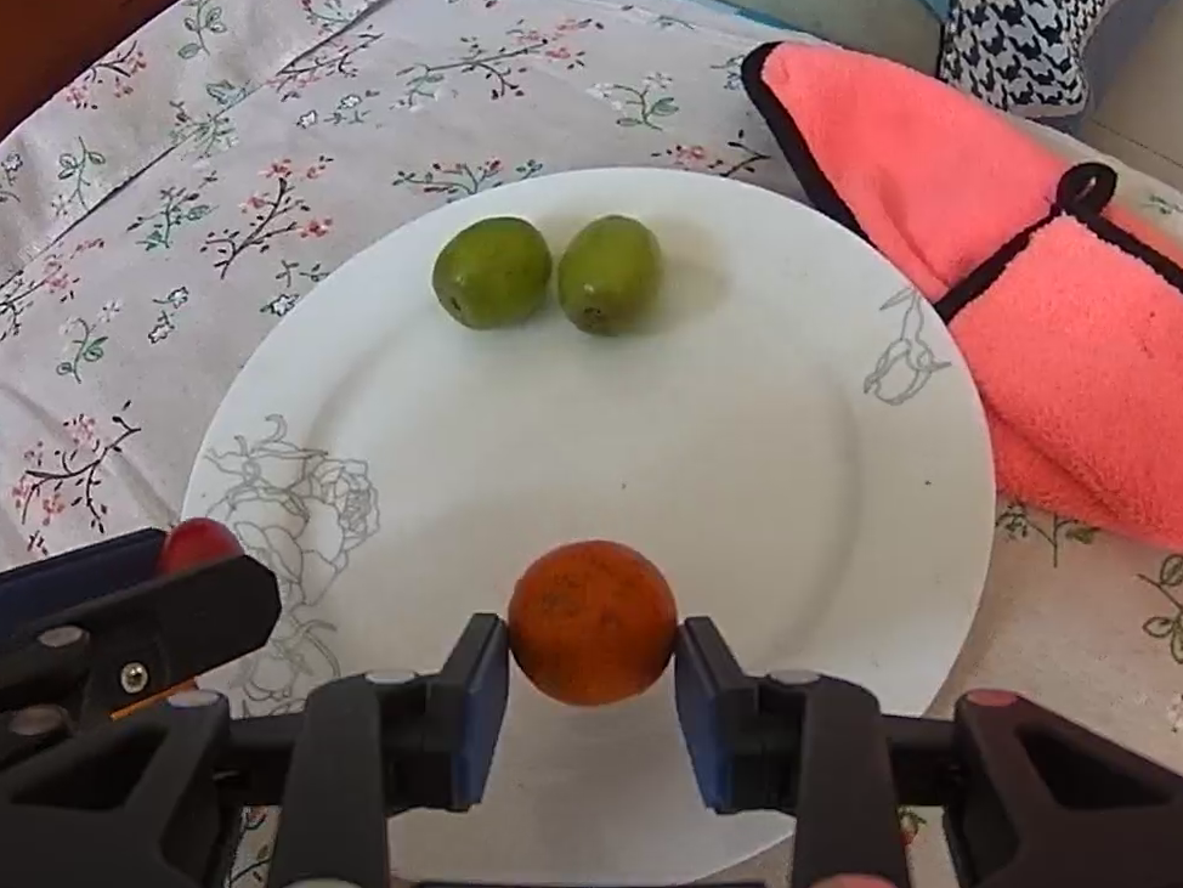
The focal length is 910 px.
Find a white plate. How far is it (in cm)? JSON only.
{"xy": [791, 444], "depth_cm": 22.1}
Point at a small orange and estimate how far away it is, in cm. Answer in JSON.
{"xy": [595, 618], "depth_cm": 13.7}
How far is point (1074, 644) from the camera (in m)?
0.18
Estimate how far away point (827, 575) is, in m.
0.20
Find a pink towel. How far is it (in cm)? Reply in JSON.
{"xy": [1155, 411], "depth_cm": 18.4}
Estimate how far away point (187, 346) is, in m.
0.29
